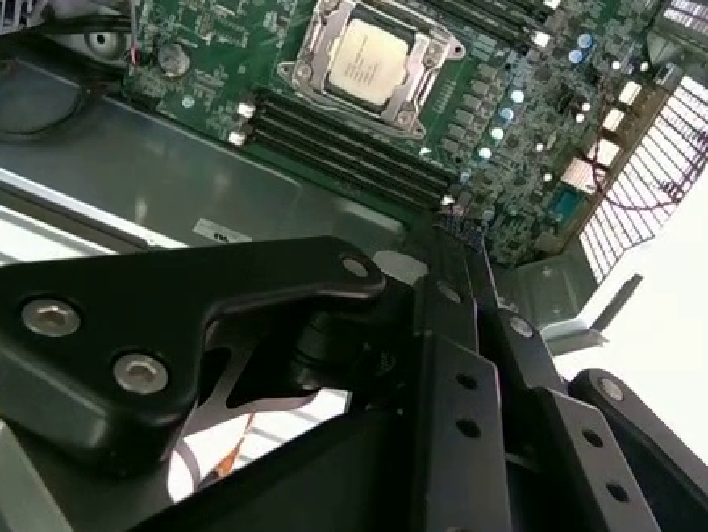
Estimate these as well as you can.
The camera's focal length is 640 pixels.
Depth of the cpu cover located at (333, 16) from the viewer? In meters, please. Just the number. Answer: 0.385
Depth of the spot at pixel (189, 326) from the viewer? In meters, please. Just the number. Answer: 0.084
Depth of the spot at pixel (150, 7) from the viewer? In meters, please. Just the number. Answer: 0.403
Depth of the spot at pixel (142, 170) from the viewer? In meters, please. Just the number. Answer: 0.373
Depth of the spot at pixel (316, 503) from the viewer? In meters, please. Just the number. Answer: 0.072
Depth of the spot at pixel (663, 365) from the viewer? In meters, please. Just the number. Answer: 0.502
